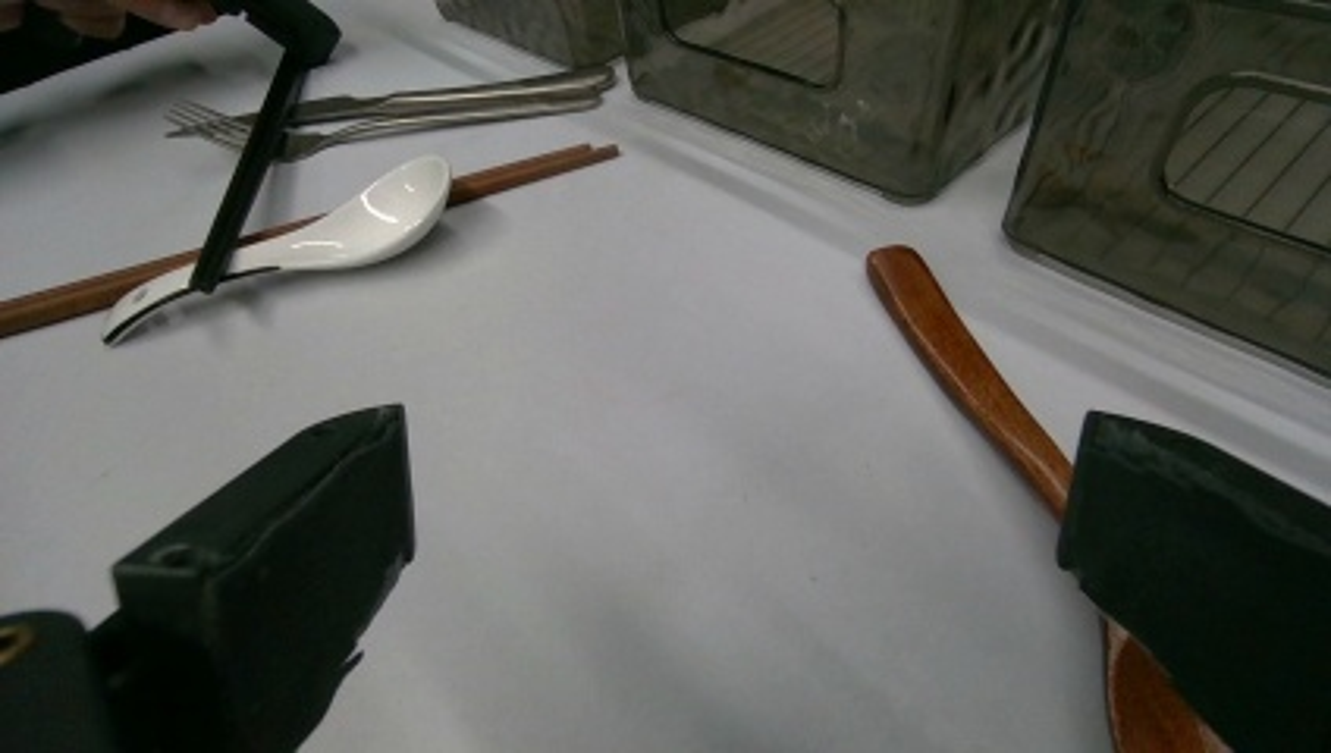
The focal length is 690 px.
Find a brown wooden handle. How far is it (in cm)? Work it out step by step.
Location: (911, 296)
Edge pixels: (953, 395), (993, 366)
Span in pixels = √((993 − 953)² + (395 − 366)²) = 49 px
Physical span ≈ 1.3 cm
Distance from the camera = focal length × physical span ÷ span in pixels = 690 × 1.3 ÷ 49 = 18.3 cm
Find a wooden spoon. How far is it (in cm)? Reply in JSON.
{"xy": [962, 368], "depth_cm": 17.3}
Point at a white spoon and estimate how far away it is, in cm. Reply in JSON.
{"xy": [371, 227], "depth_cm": 24.2}
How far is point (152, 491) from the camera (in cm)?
19.2
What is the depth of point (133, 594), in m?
0.052
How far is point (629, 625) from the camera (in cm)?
14.8
